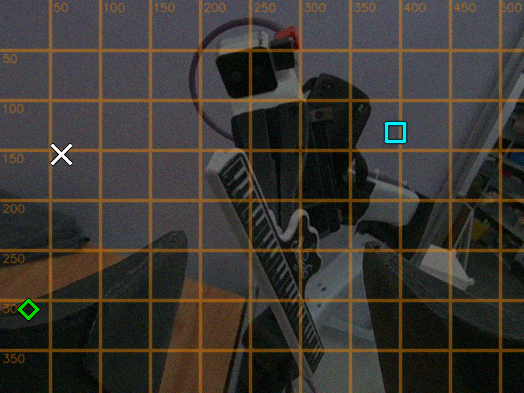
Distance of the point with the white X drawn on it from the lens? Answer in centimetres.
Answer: approx. 83 cm
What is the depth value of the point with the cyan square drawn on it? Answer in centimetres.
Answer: approx. 75 cm
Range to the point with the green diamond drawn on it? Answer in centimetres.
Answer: approx. 8 cm
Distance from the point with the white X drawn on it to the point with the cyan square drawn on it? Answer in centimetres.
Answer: approx. 68 cm
